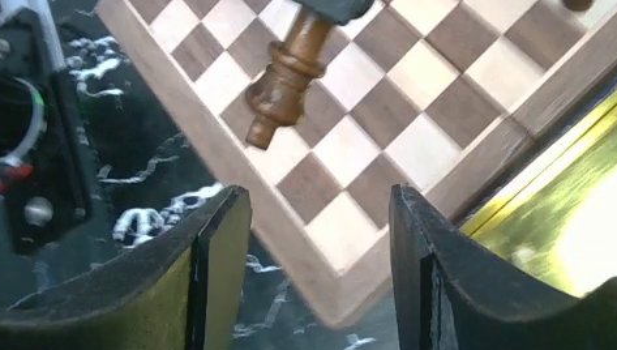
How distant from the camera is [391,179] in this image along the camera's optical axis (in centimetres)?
30.0

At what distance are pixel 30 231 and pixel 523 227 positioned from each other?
345 mm

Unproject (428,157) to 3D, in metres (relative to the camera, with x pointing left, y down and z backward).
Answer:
(-0.063, -0.009, -0.293)

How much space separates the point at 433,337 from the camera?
0.268ft

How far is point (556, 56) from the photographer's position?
0.897ft

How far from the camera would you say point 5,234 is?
0.447m

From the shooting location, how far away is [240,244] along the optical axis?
0.142 metres

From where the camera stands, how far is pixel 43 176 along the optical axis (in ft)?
1.421

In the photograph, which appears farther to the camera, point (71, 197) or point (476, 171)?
point (71, 197)

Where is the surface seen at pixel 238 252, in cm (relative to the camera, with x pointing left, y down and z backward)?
(1.7, 1.8, -13.9)

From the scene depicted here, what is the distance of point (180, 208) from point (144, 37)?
0.119 meters

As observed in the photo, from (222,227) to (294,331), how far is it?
0.233 metres

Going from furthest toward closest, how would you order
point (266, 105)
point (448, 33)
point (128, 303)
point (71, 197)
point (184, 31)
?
point (71, 197) → point (184, 31) → point (448, 33) → point (266, 105) → point (128, 303)

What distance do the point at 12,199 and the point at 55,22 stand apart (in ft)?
0.474

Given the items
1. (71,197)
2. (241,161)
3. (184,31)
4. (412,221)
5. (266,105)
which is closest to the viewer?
(412,221)

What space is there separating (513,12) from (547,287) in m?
0.240

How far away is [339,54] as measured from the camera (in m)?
0.324

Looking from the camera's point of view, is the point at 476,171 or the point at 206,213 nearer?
the point at 206,213

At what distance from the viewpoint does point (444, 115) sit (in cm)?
29.3

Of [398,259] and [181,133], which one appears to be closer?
[398,259]

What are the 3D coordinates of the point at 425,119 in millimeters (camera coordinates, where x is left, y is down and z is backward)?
(-63, -30, -296)

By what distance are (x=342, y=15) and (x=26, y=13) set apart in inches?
16.84

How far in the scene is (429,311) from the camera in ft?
0.277
